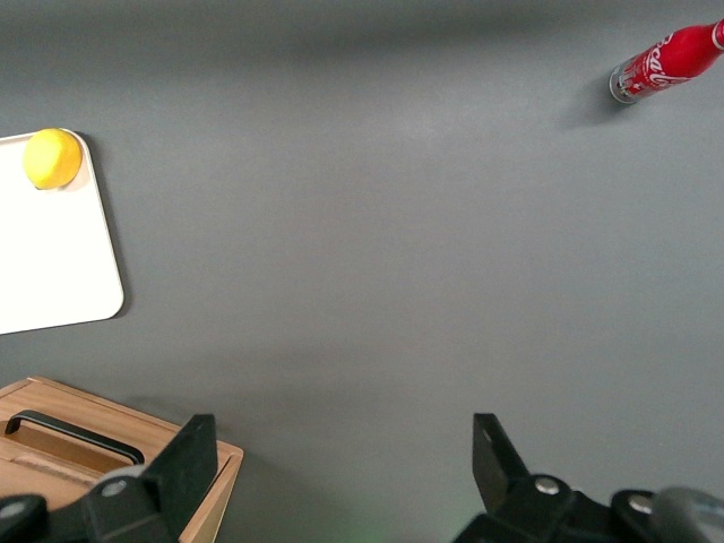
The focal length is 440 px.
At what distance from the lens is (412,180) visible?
57.8 cm

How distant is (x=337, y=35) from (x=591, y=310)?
1.633 feet

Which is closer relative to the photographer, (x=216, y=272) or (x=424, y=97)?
(x=424, y=97)

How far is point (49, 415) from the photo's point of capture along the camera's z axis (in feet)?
1.82

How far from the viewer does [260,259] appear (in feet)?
1.97

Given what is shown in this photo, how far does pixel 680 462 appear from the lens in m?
0.63

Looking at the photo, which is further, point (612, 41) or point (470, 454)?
point (470, 454)

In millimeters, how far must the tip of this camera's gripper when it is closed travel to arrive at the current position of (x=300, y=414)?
509

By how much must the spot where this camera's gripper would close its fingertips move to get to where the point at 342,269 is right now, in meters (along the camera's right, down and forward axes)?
(-0.024, -0.057, 0.444)

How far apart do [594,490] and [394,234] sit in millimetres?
479

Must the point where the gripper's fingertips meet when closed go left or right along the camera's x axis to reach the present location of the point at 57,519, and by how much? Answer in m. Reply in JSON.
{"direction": "left", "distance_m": 0.059}

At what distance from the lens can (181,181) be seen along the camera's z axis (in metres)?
0.59

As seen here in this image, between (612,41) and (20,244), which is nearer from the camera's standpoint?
(612,41)

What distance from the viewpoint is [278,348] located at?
2.029ft

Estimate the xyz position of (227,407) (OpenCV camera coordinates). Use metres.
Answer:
(-0.203, 0.198, 0.634)

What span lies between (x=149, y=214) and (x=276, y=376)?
0.937 feet

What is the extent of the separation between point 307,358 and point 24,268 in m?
0.42

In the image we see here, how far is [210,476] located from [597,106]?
61.2cm

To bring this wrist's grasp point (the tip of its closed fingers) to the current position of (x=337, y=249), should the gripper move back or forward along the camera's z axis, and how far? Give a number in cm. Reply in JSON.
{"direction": "forward", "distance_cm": 44.0}

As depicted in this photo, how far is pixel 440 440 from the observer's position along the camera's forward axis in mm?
631

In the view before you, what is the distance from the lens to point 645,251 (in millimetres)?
583

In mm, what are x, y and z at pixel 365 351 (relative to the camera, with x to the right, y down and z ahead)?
(-2, 111, 615)

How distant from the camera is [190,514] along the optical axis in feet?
0.41

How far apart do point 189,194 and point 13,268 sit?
280 millimetres

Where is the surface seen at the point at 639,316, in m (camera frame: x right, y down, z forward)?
(0.376, 0.061, 0.596)
